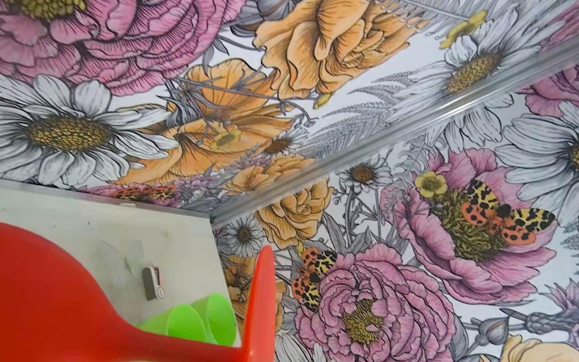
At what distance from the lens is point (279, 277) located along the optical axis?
900mm

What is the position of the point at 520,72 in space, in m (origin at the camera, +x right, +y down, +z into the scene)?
(0.467, -0.205, 0.783)

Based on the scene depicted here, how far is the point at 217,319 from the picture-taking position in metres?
0.508

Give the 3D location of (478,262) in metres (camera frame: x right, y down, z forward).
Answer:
(0.394, 0.167, 0.764)

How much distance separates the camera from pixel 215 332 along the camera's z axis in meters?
0.491

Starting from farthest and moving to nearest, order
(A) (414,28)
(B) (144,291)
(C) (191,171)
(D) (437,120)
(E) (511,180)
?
(D) (437,120)
(E) (511,180)
(C) (191,171)
(B) (144,291)
(A) (414,28)

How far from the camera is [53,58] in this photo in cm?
31.2

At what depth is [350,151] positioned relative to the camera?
2.832ft

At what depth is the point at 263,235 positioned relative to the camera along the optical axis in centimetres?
93.5

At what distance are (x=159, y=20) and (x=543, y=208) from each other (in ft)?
2.583

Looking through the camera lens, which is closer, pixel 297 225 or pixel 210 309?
pixel 210 309

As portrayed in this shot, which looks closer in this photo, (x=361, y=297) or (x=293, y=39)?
(x=293, y=39)

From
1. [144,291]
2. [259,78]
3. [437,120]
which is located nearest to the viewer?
[259,78]

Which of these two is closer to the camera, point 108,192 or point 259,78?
point 259,78

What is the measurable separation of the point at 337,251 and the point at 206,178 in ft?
1.254

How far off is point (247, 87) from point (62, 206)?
0.351 metres

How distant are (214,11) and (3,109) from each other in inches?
10.22

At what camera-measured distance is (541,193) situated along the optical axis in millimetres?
752

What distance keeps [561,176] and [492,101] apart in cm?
19.3

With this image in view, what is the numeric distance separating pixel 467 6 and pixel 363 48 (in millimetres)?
154

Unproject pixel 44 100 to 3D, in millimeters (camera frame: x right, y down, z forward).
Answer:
(-285, -87, 350)

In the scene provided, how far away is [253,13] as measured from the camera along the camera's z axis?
377 mm

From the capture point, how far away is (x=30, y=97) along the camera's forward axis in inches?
13.34
